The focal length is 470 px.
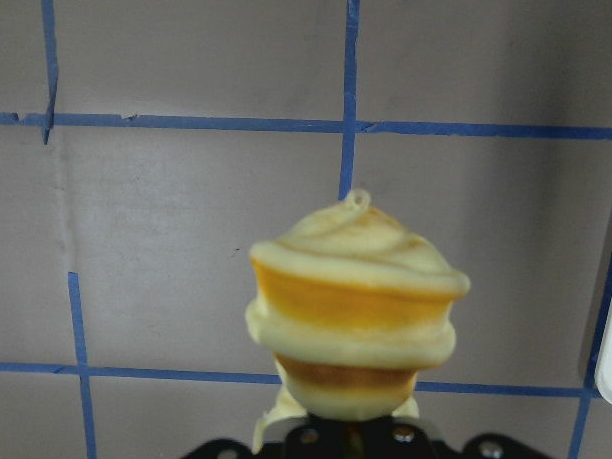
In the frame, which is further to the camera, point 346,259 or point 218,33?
point 218,33

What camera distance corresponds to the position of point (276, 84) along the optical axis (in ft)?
1.246

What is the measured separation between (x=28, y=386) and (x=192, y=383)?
0.167 meters

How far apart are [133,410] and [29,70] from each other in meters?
0.328

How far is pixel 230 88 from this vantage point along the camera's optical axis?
1.253 feet

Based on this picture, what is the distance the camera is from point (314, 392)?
123 millimetres

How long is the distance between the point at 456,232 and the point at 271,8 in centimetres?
24.0

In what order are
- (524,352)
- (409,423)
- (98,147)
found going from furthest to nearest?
1. (524,352)
2. (98,147)
3. (409,423)

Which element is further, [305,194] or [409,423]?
[305,194]

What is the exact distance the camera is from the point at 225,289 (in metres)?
0.427

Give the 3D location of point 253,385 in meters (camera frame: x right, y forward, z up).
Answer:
(-0.051, 0.452, -0.152)

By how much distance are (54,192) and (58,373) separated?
18.2 cm

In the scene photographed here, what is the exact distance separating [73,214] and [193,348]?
0.538ft

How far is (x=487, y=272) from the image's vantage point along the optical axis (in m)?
0.412

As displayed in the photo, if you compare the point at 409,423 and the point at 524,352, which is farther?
the point at 524,352

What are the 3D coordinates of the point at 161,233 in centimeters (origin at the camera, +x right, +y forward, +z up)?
(-12.9, 41.6, -0.4)

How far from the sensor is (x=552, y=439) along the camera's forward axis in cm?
45.3

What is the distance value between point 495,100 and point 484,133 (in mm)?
27

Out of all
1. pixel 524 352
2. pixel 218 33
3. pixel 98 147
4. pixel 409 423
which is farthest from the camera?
pixel 524 352

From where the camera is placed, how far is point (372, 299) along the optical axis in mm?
120

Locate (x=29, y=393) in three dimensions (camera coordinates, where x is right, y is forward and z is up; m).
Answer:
(-0.278, 0.465, -0.165)

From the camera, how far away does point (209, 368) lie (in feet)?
1.474

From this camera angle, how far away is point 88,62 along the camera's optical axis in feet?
1.248
